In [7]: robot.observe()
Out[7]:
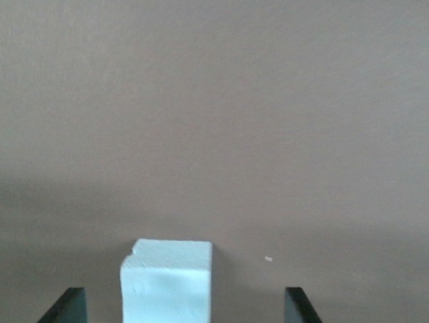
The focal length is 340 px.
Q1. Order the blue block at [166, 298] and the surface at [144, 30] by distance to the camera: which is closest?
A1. The blue block at [166, 298].

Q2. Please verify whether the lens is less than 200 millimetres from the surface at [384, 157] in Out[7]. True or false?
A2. False.

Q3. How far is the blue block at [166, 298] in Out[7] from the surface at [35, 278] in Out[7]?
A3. About 133 millimetres.

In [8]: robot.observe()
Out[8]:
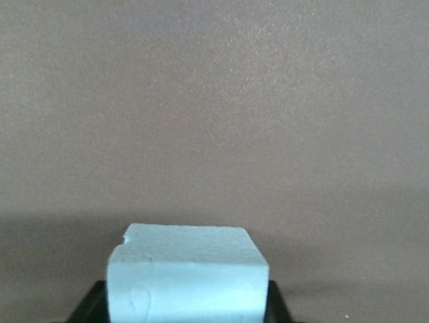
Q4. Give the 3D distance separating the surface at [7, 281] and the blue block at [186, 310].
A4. About 106 millimetres.

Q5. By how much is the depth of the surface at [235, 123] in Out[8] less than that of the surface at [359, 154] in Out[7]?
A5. 94 millimetres.

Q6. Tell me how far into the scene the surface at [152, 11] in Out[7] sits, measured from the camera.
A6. About 254 millimetres.

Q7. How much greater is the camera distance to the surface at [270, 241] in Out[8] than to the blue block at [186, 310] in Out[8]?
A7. About 58 millimetres.

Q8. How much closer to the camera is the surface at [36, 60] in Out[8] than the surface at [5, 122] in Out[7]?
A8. 96 millimetres.

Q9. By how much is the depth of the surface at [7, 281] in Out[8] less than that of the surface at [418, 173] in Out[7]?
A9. 105 millimetres.

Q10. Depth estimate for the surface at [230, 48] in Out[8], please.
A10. About 172 millimetres.

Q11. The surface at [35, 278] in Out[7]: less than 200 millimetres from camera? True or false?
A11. False.

